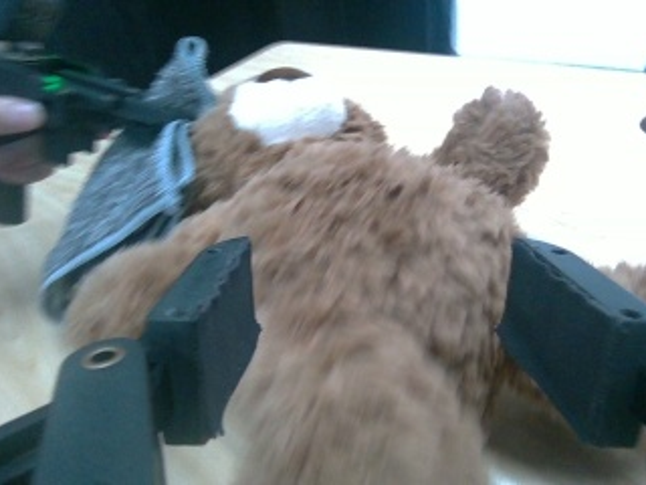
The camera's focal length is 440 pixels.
So how far away from us is the garment near column 118, row 192 in this picture (mm)?
~267 mm

So how far away from us is the spot at column 136, row 370 in this picture (mm)?
~63 mm

So how far away from us is the spot at column 592, row 338 in this picture (mm)?
~70 mm

So how far away from us is the spot at column 616, row 233 in this picture (mm)?
~259 mm

So how far away from us is the spot at column 634, row 142 in this picture (mm)?
~319 mm

